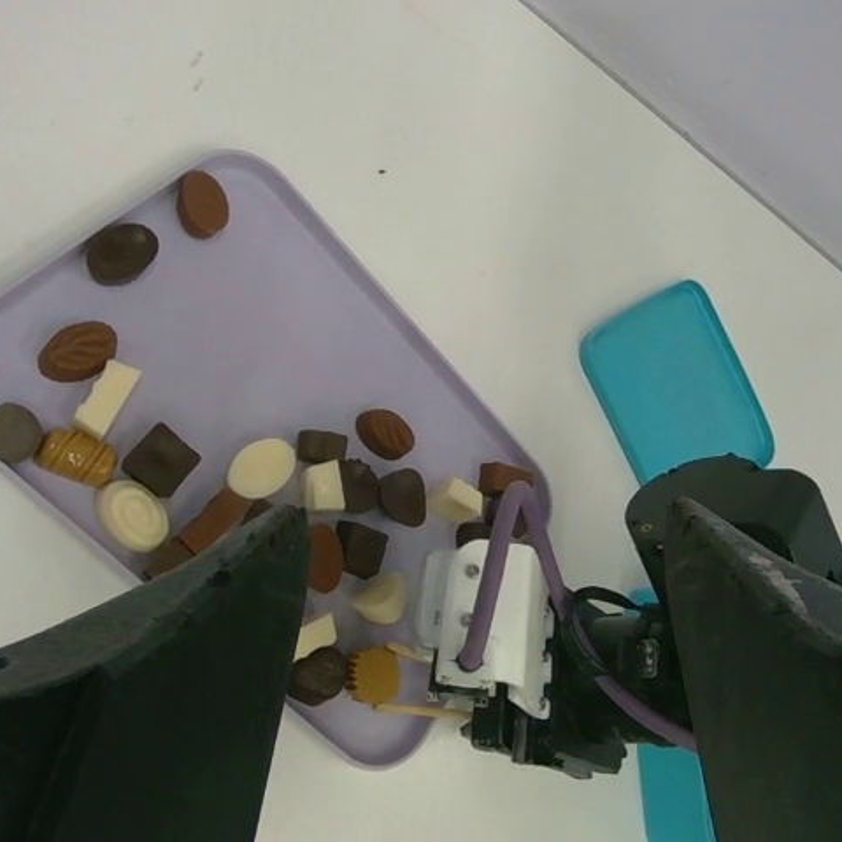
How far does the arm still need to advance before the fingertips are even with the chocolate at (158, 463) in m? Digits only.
0.130
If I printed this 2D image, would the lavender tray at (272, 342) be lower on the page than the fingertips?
no
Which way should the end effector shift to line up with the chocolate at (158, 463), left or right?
left
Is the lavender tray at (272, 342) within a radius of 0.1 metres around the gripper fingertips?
no
